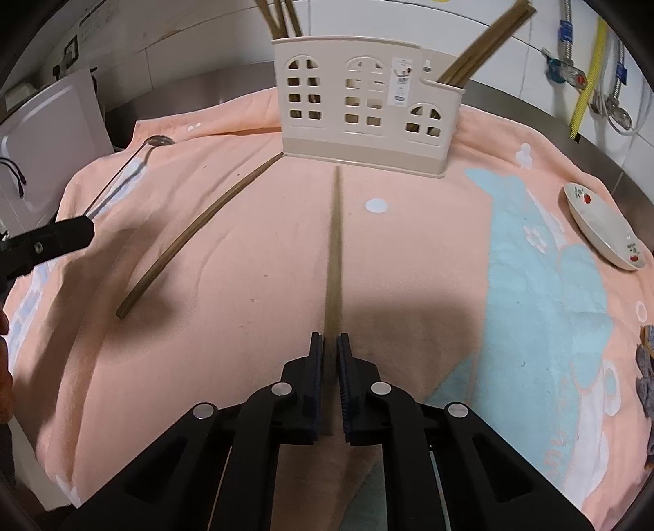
range to the holder at column 360, row 110 = 8.0 inches.
the ladle at column 159, row 141 camera range = 11.1 inches.
point column 457, row 284 camera depth = 6.0 inches.
point column 458, row 312 observed depth = 5.5 inches.
point column 484, row 280 camera distance = 6.1 inches.
depth to point column 365, row 372 = 3.6 inches.
point column 387, row 235 camera depth = 7.1 inches.
point column 124, row 214 depth (from camera) = 8.3 inches.
